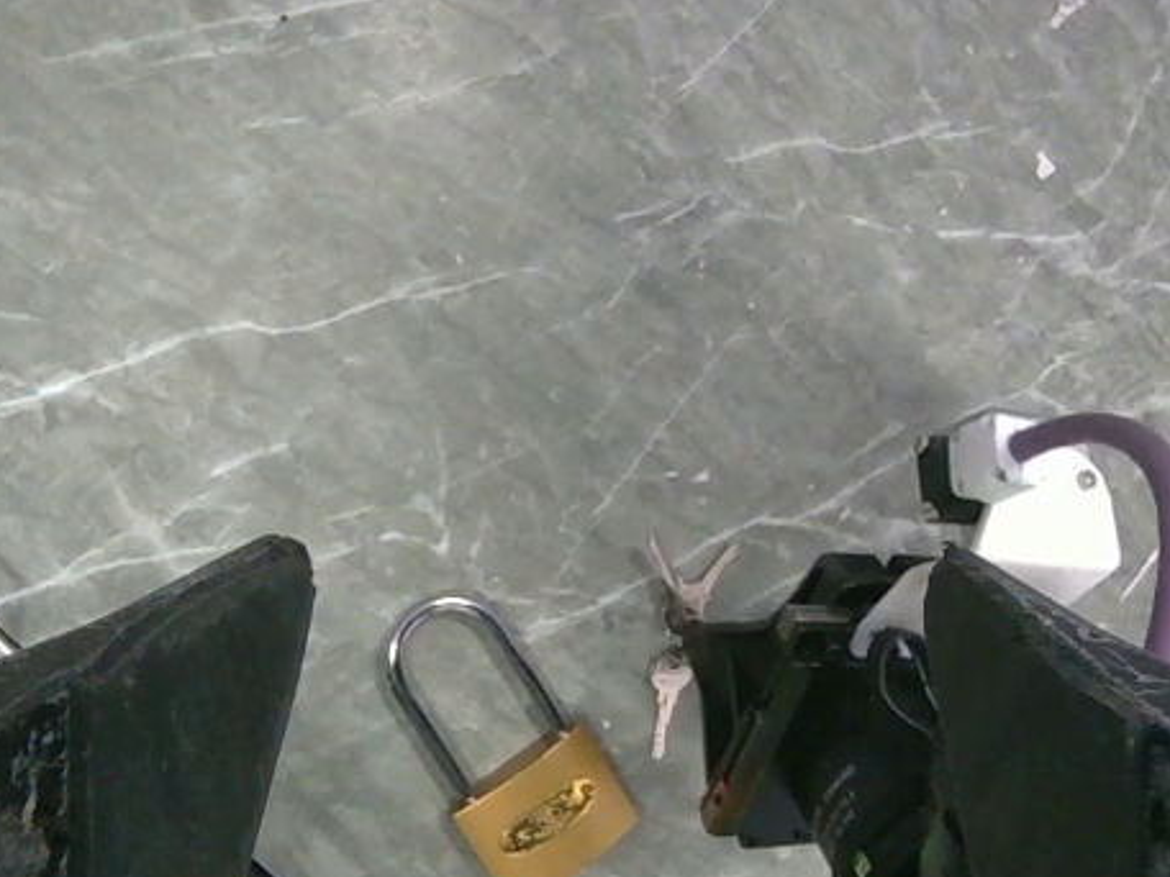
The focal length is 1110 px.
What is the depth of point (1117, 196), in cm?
52.4
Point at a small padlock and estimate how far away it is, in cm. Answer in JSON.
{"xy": [545, 814], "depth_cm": 39.9}
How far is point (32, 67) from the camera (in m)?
0.352
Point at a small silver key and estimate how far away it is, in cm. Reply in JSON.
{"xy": [665, 668], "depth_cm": 43.4}
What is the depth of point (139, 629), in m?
0.105
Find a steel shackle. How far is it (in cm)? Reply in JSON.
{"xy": [447, 603], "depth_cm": 39.6}
